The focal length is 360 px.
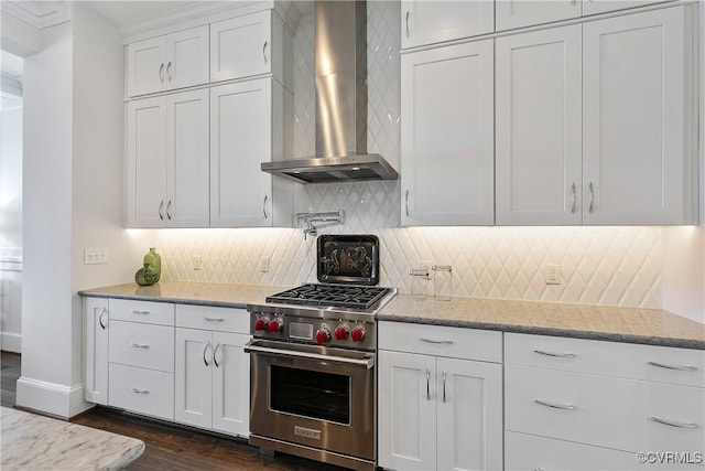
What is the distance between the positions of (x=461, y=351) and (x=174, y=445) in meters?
1.91

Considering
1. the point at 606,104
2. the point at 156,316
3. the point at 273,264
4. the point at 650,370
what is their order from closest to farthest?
the point at 650,370 → the point at 606,104 → the point at 156,316 → the point at 273,264

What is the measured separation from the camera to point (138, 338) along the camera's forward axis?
8.04 ft

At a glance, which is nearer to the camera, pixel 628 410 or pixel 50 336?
pixel 628 410

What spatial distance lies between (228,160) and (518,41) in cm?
198

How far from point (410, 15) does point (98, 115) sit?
7.95 ft

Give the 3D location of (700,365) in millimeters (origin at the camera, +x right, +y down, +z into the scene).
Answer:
(1388, 519, 1426)

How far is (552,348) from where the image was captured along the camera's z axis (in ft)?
5.30

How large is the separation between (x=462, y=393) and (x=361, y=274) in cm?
108

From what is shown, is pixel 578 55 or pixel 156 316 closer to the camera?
pixel 578 55

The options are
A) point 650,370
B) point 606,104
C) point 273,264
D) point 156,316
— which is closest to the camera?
point 650,370

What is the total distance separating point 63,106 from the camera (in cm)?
262

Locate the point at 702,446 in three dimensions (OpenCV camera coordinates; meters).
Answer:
(1.40, 0.84, 1.42)

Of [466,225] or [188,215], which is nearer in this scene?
[466,225]

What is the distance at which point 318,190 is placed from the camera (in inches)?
107

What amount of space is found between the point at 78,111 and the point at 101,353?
1.77m

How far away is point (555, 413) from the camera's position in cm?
161

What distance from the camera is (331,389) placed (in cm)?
197

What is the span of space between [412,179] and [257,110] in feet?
4.00

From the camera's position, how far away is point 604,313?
6.17ft

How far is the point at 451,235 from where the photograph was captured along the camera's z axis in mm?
2395

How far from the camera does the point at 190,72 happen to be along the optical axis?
106 inches

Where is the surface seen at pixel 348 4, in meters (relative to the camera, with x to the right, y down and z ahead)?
(-0.03, -1.56, 2.42)
